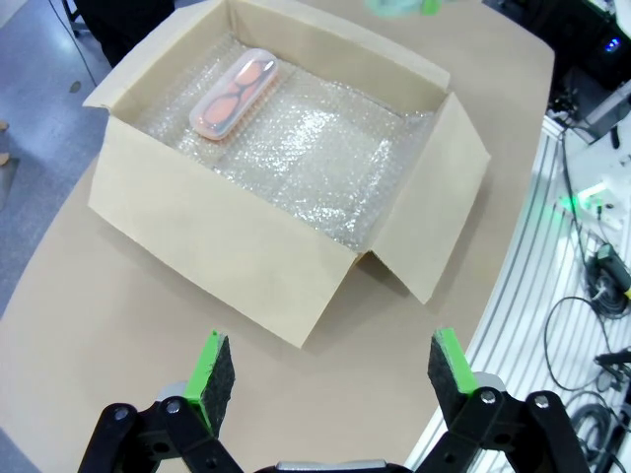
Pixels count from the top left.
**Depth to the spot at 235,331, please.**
413mm.

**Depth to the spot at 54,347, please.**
383mm.

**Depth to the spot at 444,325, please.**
434mm.

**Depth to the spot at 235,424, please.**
384mm.

